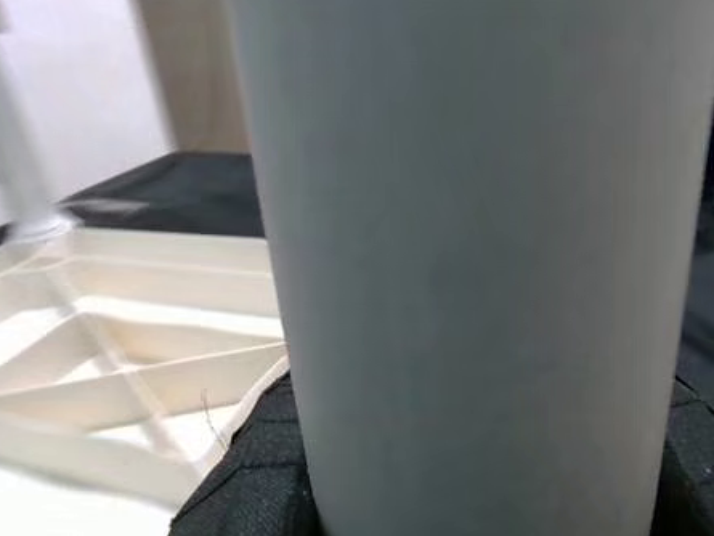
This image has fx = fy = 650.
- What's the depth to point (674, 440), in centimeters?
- That's 6.6 centimeters.
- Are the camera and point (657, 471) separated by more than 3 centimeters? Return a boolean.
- True
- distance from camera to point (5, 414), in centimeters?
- 30.7 centimeters, roughly.
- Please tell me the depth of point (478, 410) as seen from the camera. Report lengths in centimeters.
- It's roughly 5.2 centimeters from the lens.
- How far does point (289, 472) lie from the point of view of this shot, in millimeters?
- Roughly 67 millimeters from the viewpoint.
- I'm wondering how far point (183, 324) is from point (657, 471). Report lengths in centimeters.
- Somewhere around 35.0 centimeters.
